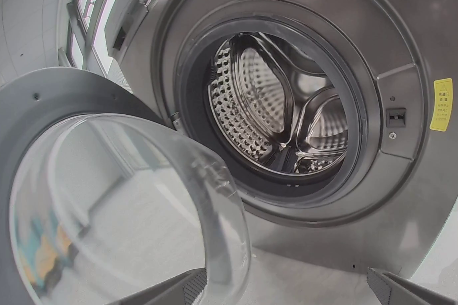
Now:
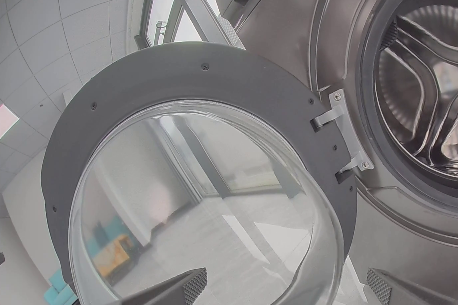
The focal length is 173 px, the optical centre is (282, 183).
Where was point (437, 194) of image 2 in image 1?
[248, 188]
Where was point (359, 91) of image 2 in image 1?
[185, 123]
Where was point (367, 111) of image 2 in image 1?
[191, 135]
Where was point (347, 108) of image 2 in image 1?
[183, 132]
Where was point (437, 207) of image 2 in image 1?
[251, 196]
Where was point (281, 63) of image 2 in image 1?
[144, 97]
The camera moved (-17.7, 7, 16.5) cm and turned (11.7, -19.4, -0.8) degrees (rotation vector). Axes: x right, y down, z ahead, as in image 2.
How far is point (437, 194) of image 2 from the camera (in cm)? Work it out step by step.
Same point in image 1: (248, 188)
Lens distortion: too large to triangulate
Estimated depth ≈ 20.1 cm
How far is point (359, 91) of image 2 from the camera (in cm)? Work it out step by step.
Same point in image 1: (185, 123)
Lens distortion: too large to triangulate
Estimated depth ≈ 19.9 cm
